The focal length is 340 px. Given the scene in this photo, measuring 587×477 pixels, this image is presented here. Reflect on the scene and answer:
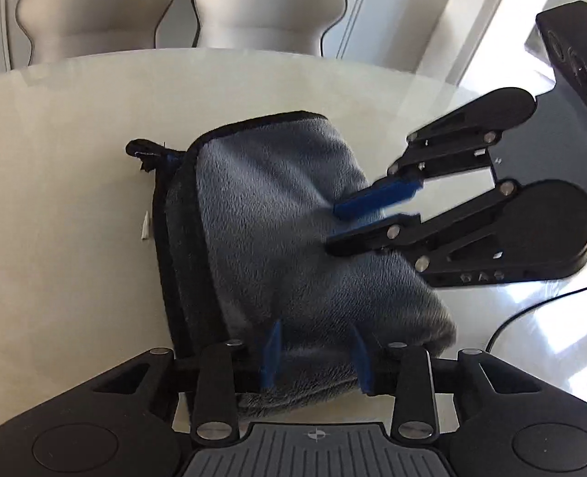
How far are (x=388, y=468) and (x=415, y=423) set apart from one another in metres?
0.015

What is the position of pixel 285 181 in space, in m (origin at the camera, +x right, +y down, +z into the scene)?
(-0.005, -0.034, 0.202)

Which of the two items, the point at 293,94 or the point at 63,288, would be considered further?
the point at 293,94

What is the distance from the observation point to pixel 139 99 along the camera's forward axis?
299 millimetres

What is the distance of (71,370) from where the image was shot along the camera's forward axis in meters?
0.140

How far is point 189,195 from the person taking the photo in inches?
7.28

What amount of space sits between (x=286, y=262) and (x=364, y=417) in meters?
0.089

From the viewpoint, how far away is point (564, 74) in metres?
0.104

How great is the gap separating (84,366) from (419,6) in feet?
4.768

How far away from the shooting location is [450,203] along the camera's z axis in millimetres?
301

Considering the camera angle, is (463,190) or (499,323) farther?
(463,190)

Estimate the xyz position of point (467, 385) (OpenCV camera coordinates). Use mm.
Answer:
(44, 38, 74)

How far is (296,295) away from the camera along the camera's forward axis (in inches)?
6.20

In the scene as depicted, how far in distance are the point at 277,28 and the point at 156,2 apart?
365mm

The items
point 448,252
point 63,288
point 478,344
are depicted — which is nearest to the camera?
point 448,252

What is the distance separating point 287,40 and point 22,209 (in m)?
0.918

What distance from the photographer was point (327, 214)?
0.641 ft

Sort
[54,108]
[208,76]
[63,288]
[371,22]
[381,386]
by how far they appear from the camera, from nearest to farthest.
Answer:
[381,386] → [63,288] → [54,108] → [208,76] → [371,22]

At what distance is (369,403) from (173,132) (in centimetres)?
25.3

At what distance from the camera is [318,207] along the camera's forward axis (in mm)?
198

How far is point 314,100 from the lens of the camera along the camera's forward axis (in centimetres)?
36.4

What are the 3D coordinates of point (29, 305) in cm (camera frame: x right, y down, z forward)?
(-15.4, 3.7, 15.3)

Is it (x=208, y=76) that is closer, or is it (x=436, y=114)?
(x=208, y=76)
